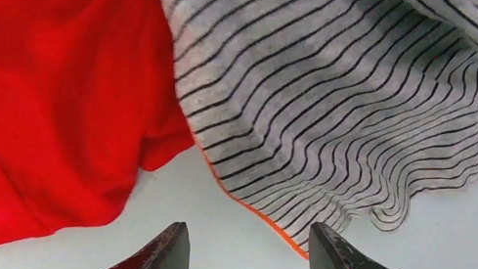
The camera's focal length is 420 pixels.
[request] Hey, the gripper's getting a bit close to the red cloth at [9, 85] — which way should it scoot sideways to back off?
[reply] right
[request] Tell me: right or left, which direction moves the gripper away from the striped cloth at [388, 66]?
[reply] left
